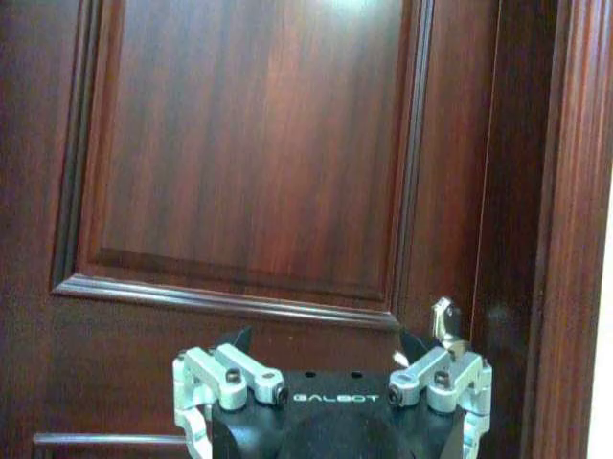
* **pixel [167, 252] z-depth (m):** 0.385
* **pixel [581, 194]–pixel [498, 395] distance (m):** 0.220
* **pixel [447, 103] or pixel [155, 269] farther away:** pixel [447, 103]
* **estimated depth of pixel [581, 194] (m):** 0.379
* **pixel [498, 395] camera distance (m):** 0.417
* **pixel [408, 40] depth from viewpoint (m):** 0.454
